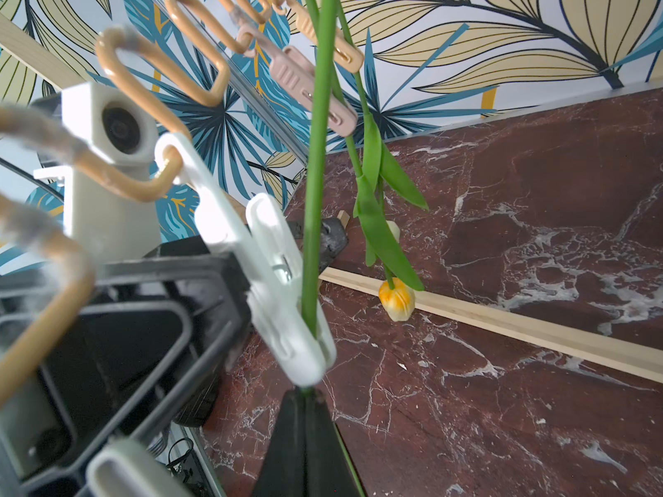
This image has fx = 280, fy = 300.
Q: distance between pixel (122, 276) and pixel (393, 409)? (in cm) Answer: About 38.0 centimetres.
Of the two, pixel (267, 464) and pixel (393, 409), which is closest to the camera? Answer: Pixel (267, 464).
Measured from the camera, is pixel (435, 447) farther than pixel (315, 121)? Yes or no? Answer: Yes.
between pixel (157, 423) and pixel (585, 392) which is further from camera Answer: Pixel (585, 392).
Work out how far pixel (122, 276) is from the camera's viewpoint. (in cm) Answer: About 6.2 centimetres.
Estimate the real-world distance between pixel (315, 121) and pixel (585, 392). (in cm) Answer: About 34.8 centimetres.
what is distance between pixel (157, 423) and pixel (435, 447)
(in cm) Answer: About 34.6 centimetres.
